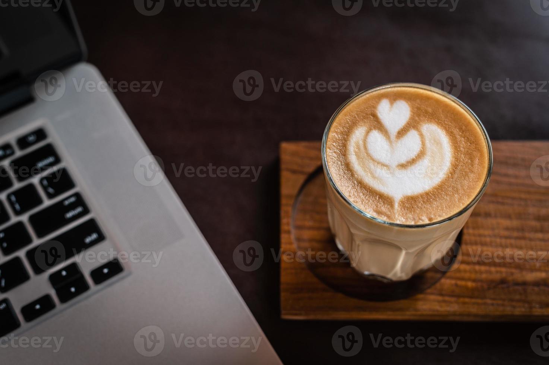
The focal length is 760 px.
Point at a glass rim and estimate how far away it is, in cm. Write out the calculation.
Pixel: (420, 87)
Opposite edges: (322, 143), (492, 166)
Apparent size = √((492 − 322)² + (166 − 143)²) = 172 px
Actual size ≈ 8.3 cm
Depth = focal length × actual size ÷ apparent size = 760 × 8.3 ÷ 172 = 36.7 cm
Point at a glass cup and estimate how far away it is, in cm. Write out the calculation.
Pixel: (392, 237)
Opposite edges: (368, 274), (453, 98)
Apparent size = √((453 − 368)² + (274 − 98)²) = 195 px
Actual size ≈ 10.3 cm
Depth = focal length × actual size ÷ apparent size = 760 × 10.3 ÷ 195 = 40.1 cm
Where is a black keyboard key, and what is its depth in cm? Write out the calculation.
Pixel: (64, 246)
Opposite edges: (30, 264), (98, 228)
Apparent size = √((98 − 30)² + (264 − 228)²) = 77 px
Actual size ≈ 4.0 cm
Depth = focal length × actual size ÷ apparent size = 760 × 4.0 ÷ 77 = 39.5 cm
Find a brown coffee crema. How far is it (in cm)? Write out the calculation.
Pixel: (407, 154)
Opposite edges: (327, 140), (488, 170)
Apparent size = √((488 − 327)² + (170 − 140)²) = 164 px
Actual size ≈ 8.2 cm
Depth = focal length × actual size ÷ apparent size = 760 × 8.2 ÷ 164 = 38.0 cm
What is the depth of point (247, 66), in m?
0.496
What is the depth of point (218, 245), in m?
0.436
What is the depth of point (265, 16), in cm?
51.5
